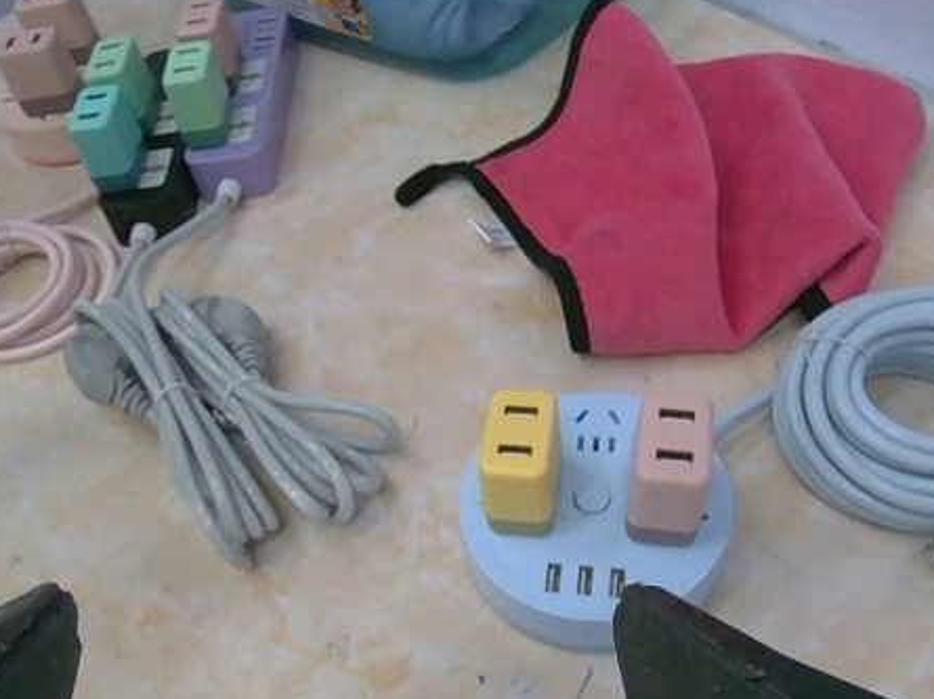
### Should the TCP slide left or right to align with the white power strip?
Right

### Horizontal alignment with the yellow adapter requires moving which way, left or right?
Right

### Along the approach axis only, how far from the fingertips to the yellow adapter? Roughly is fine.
15 cm

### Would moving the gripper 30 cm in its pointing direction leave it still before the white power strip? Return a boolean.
False

